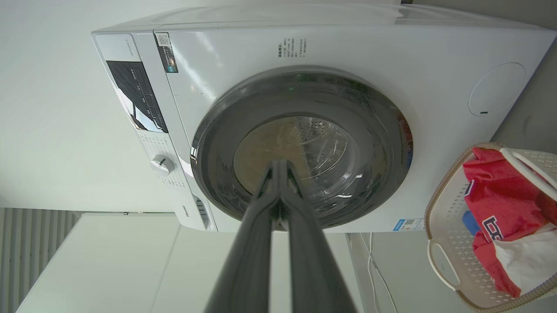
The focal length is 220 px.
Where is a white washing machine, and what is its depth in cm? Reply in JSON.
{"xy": [354, 89], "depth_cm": 35.8}
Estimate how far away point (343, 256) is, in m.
1.340
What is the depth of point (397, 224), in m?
0.695
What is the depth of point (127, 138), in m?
1.163
